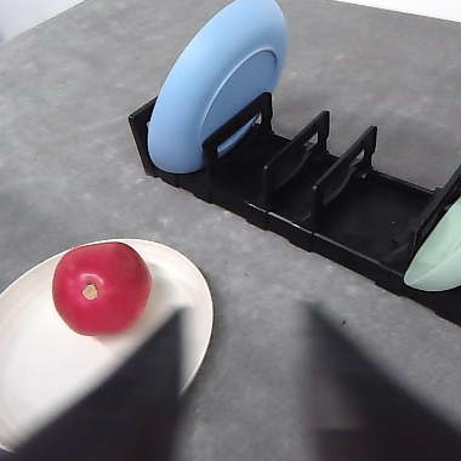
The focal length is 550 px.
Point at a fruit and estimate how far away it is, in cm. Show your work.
Position in the image: (102, 280)
Endpoints: (52, 288), (149, 288)
Size in pixels = 149 - 52 = 97 px
Real size ~ 7.5 cm
Distance from the camera = focal length * real size / size in pixels = 550 * 7.5 / 97 = 42.5 cm
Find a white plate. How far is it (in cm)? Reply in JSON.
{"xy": [27, 368], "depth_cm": 45.2}
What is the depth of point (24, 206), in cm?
61.2
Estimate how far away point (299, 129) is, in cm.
65.7
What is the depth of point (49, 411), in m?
0.42
